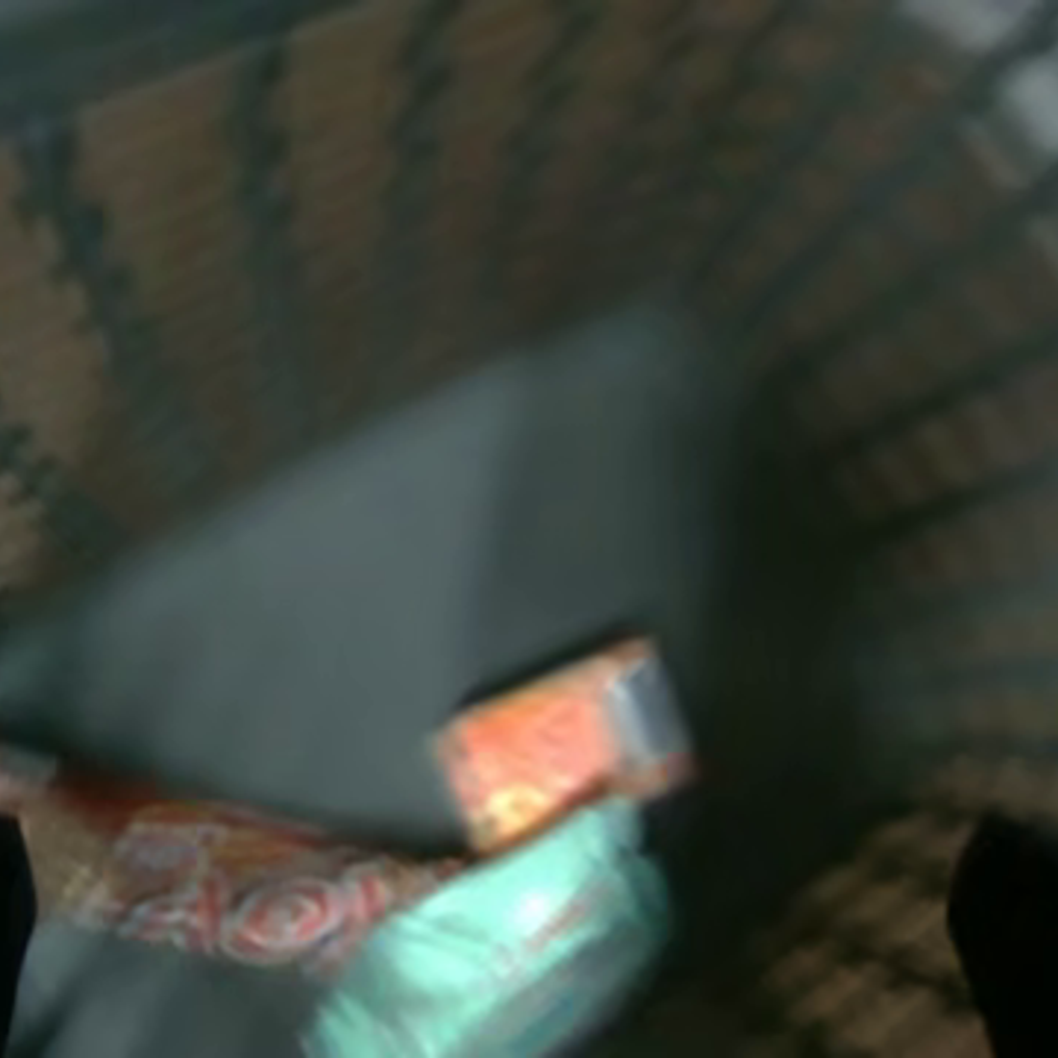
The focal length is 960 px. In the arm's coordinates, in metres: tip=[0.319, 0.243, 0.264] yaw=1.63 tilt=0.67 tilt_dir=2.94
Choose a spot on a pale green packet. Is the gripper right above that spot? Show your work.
Pale green packet: at (501, 968)
Spot straight below the gripper: (337, 754)
Error right in the image ~ 0.055 m
Error up in the image ~ -0.068 m
Image right, in the arm's axes = (cos(yaw), sin(yaw)) = (cos(1.63), sin(1.63)) = (-0.059, 0.998)
Image up, in the arm's axes = (-sin(yaw), cos(yaw)) = (-0.998, -0.059)
Move = error right * image right + error up * image up = 0.055 * (-0.059, 0.998) + (-0.068) * (-0.998, -0.059) = (0.065, 0.059) m
Goal = tip + move = (0.319, 0.243) + (0.065, 0.059) = (0.384, 0.302) m
Distance to move = sqrt(0.065**2 + 0.059**2) = 0.088 m
Lined up (within 0.02 m)? 0.088 >= 0.02, so no
